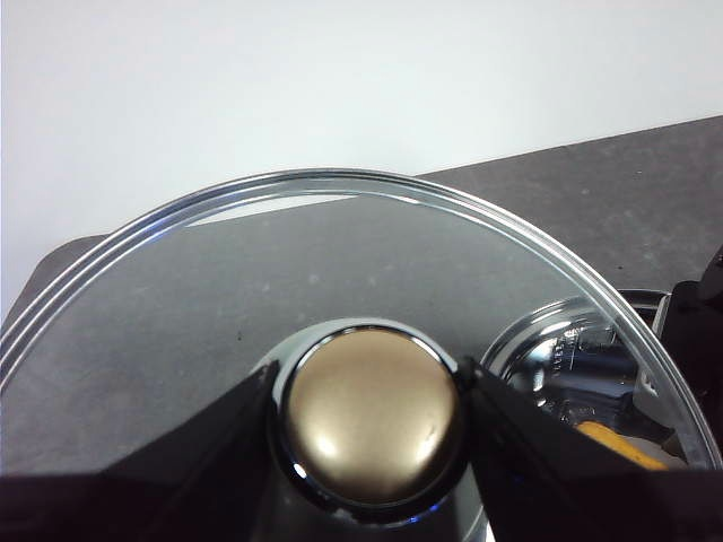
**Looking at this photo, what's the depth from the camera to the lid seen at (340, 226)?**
77.1 cm

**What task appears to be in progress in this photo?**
Moving a pot lid

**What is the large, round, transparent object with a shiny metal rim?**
A glass lid

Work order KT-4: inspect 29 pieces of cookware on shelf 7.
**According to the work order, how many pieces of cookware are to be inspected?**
29 pieces

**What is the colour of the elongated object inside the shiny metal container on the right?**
The elongated object is yellow-orange.

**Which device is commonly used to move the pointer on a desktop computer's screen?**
A mouse

